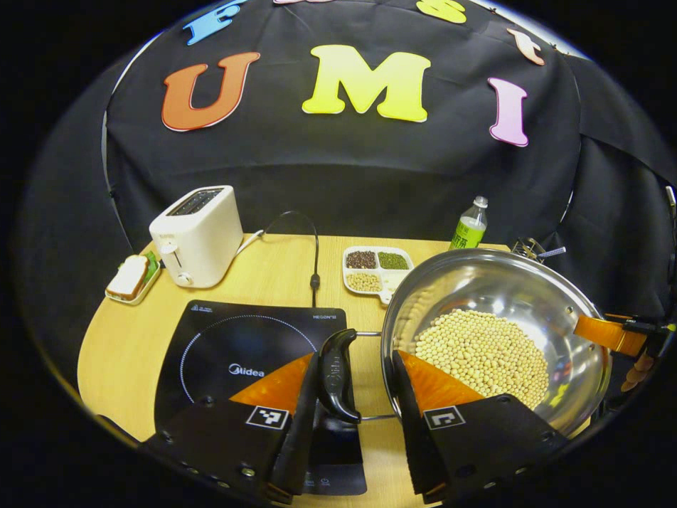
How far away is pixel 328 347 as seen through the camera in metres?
0.14

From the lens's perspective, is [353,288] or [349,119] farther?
[349,119]

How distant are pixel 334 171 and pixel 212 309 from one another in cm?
48.5

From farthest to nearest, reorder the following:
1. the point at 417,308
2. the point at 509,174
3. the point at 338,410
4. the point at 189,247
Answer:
1. the point at 509,174
2. the point at 189,247
3. the point at 417,308
4. the point at 338,410

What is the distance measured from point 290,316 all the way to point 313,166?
456 millimetres

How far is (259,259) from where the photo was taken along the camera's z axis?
0.49 metres

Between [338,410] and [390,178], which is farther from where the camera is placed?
[390,178]

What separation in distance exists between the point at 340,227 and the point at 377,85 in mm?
496

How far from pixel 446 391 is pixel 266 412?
81mm

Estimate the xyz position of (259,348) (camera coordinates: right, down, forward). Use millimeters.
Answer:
(-104, 135, 257)

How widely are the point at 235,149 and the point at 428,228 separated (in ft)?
2.10

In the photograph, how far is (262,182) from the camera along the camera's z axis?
1.934ft

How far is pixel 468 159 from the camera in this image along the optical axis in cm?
54.3

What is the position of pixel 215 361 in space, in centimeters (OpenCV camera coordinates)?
(-16.0, 15.1, 22.8)

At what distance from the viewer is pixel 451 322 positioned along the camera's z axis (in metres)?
0.21

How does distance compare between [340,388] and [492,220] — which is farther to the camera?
[492,220]

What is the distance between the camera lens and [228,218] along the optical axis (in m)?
0.45

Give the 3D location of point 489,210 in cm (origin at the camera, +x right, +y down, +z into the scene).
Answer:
(47.1, -15.9, 58.9)

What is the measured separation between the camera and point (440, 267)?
204mm

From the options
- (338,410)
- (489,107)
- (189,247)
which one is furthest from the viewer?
(489,107)

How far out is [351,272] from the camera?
1.432 ft

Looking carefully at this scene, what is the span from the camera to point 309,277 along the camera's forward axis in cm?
44.3

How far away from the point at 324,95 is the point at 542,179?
0.78 m
